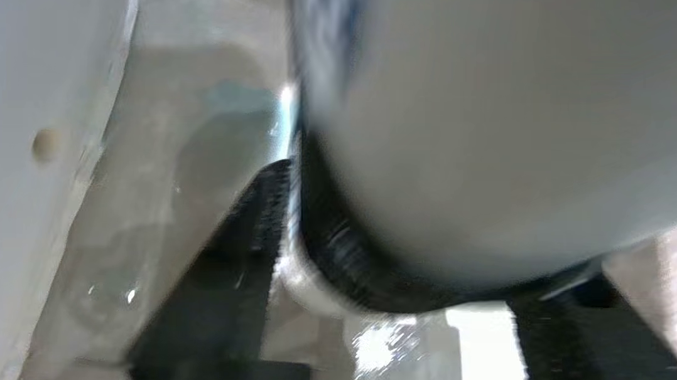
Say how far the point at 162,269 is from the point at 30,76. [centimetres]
about 11.4 centimetres
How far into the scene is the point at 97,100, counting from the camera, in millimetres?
about 236 millimetres
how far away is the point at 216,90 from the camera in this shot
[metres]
about 0.266 metres
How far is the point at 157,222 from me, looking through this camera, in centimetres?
about 23.5 centimetres
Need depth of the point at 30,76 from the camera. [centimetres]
about 18.9 centimetres
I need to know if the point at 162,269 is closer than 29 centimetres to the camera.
yes
